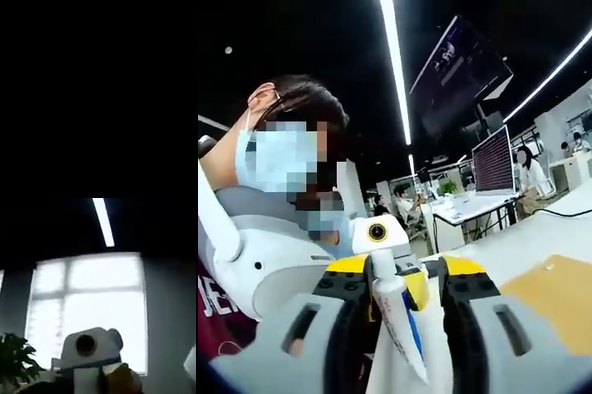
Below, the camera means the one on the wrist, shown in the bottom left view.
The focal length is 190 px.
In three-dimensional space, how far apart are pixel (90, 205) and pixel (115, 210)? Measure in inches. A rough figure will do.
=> 15
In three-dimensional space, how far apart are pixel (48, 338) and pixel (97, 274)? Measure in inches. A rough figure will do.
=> 51
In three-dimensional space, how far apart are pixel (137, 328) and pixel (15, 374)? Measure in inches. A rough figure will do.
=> 80
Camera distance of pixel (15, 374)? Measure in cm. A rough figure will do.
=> 94
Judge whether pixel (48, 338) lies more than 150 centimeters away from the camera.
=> Yes
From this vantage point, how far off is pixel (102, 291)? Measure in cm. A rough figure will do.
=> 301
